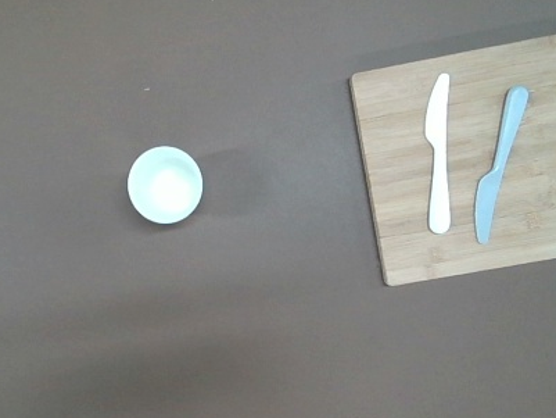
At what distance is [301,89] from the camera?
619 mm

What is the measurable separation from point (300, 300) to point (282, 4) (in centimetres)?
33.5

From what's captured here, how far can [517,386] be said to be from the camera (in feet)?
2.026

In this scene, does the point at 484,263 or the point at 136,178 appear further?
the point at 484,263

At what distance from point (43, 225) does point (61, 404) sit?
21.4 cm

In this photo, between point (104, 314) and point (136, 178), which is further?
point (104, 314)

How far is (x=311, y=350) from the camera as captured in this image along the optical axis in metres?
0.613

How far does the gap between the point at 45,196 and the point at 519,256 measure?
0.541 meters

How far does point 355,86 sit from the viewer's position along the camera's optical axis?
606 millimetres

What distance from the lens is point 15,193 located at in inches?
23.97

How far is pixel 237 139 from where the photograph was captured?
616mm

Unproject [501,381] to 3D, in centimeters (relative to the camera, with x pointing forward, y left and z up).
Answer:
(61.7, -25.1, -19.5)

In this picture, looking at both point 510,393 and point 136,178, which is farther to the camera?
point 510,393

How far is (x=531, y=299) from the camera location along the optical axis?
62.0cm

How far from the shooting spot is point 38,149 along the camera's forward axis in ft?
2.003

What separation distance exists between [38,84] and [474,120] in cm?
49.6

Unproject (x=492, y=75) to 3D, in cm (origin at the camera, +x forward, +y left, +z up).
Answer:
(61.0, -23.1, 14.3)

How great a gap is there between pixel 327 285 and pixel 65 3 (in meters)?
0.445

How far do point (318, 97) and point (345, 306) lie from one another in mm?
238

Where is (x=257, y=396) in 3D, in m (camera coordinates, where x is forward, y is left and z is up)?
(0.610, 0.024, -0.217)

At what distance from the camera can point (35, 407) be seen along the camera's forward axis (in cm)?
60.4
